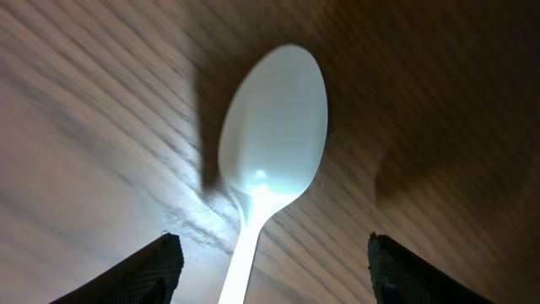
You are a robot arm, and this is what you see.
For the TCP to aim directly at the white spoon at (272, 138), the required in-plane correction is 0.001 m right and 0.032 m up.
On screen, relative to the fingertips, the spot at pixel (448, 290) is lower.
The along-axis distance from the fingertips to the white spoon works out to 0.024 m.
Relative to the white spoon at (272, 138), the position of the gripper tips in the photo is lower.
